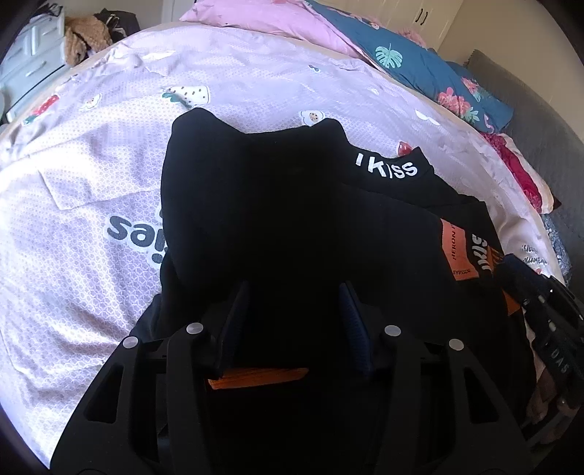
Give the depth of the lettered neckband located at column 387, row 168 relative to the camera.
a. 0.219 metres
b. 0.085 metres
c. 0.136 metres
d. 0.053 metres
a.
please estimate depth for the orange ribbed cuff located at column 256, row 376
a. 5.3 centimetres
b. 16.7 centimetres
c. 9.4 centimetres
c.
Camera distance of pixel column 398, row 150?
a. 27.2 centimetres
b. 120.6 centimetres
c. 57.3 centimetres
a.
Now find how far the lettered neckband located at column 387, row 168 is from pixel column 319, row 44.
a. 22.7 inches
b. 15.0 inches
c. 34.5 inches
c.
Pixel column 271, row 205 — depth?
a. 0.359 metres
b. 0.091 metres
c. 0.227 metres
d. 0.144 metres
d.
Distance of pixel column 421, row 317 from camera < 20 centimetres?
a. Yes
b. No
a.
